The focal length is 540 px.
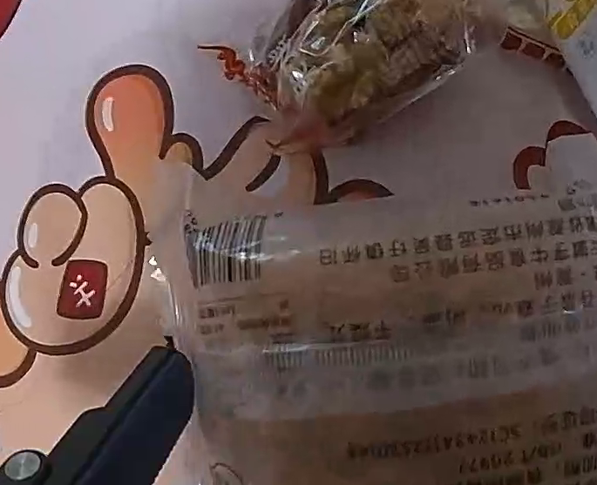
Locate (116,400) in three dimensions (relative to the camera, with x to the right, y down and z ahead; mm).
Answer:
(-36, 30, 96)

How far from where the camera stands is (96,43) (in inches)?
6.09

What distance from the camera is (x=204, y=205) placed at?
0.142 metres

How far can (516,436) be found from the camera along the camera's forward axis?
3.73 inches

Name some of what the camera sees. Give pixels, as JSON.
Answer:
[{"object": "clear packet", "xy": [415, 379]}]

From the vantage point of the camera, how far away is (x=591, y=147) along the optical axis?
13.5 centimetres

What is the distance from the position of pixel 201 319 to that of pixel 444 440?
54 mm

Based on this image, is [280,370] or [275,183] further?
[275,183]

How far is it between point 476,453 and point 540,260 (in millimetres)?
41

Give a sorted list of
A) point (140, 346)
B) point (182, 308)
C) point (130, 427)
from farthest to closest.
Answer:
point (140, 346) > point (182, 308) > point (130, 427)

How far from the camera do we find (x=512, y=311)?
96 millimetres

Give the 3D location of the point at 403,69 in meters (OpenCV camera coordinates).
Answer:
(0.024, -0.040, 0.118)

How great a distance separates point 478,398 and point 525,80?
95 mm

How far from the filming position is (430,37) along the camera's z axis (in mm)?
117

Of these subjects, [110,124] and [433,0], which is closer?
[433,0]

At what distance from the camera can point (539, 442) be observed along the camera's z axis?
0.309ft

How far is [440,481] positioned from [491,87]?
10.7cm

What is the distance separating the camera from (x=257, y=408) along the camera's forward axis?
0.345ft
